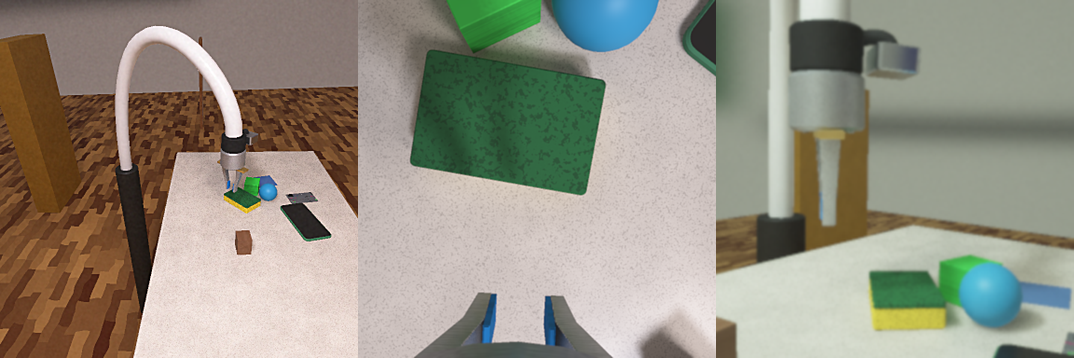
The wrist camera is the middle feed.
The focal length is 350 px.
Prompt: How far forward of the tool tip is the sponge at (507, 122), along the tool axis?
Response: 2.7 inches

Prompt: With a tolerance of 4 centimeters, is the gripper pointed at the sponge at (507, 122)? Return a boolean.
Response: false

